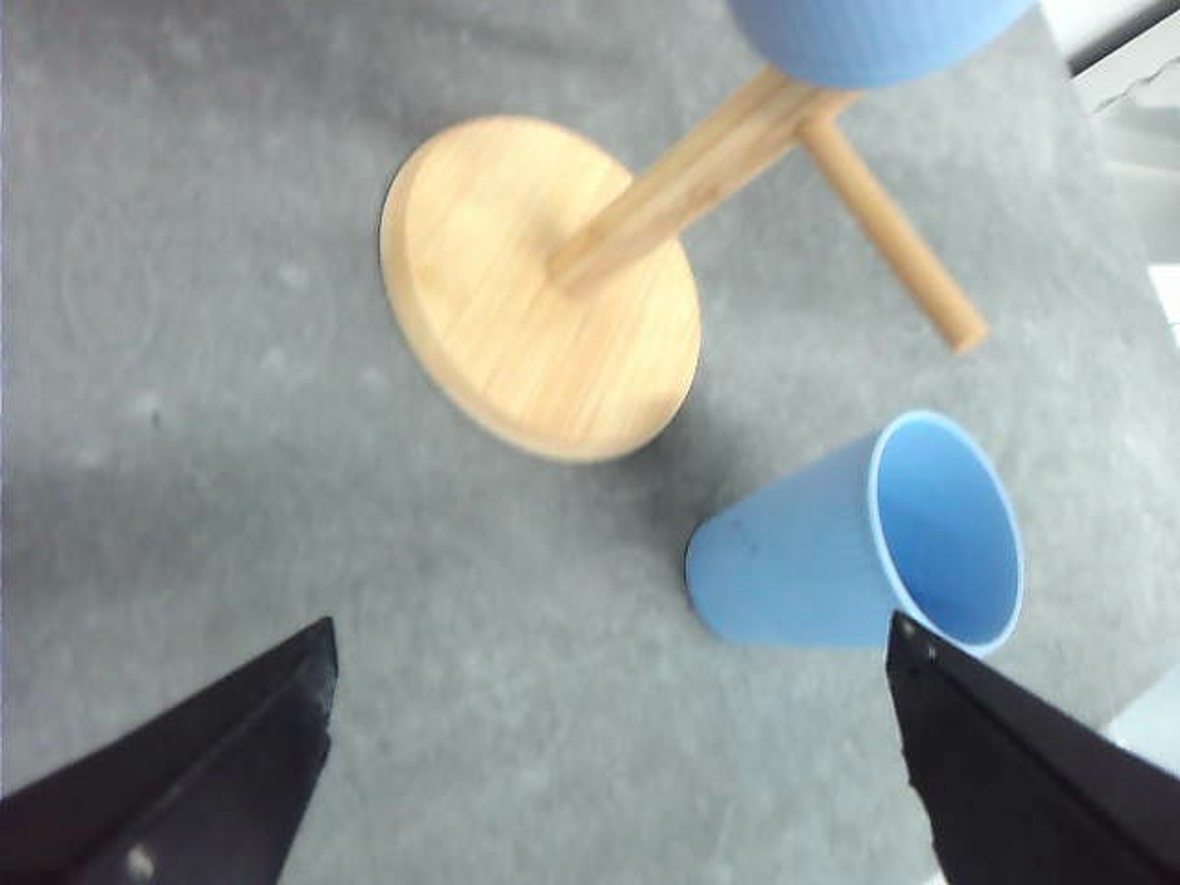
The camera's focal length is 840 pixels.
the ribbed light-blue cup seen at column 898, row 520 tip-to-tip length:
118 mm
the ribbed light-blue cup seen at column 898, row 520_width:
71 mm
